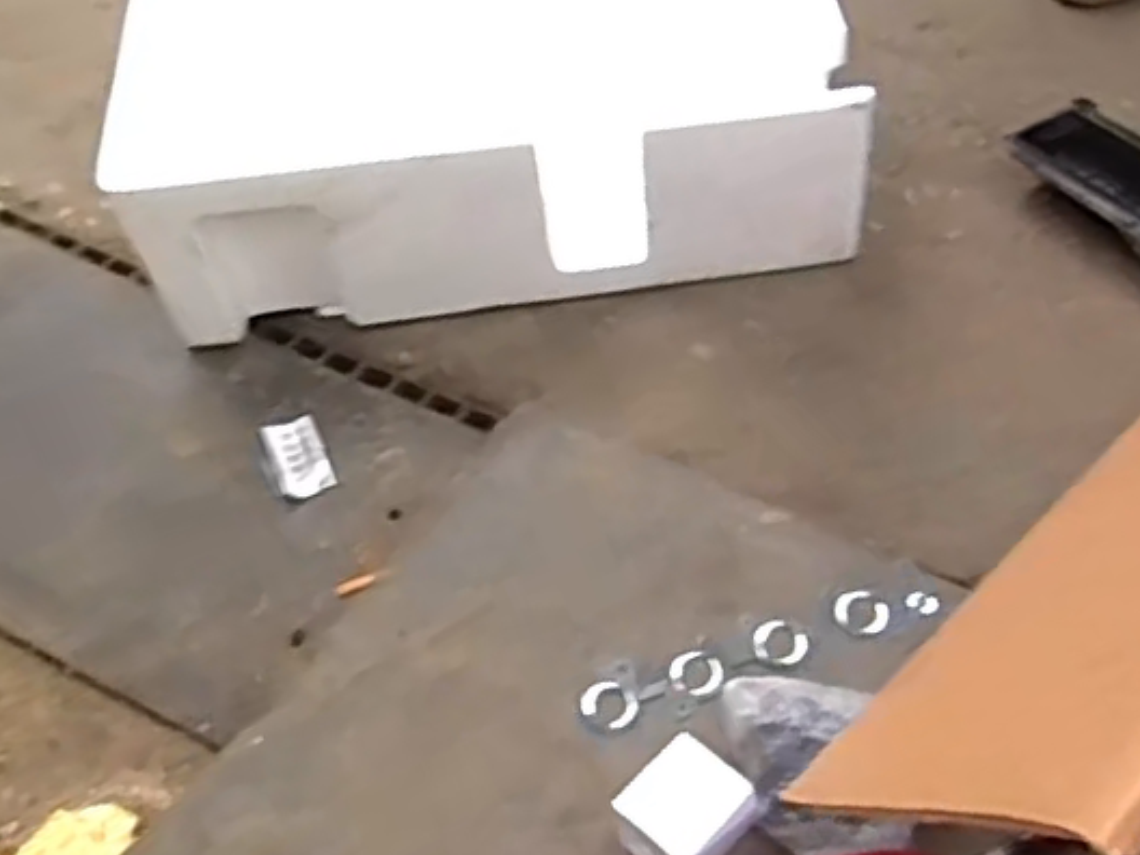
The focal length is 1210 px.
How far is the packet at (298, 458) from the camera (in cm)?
116.1
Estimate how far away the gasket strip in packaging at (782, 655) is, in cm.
101.1
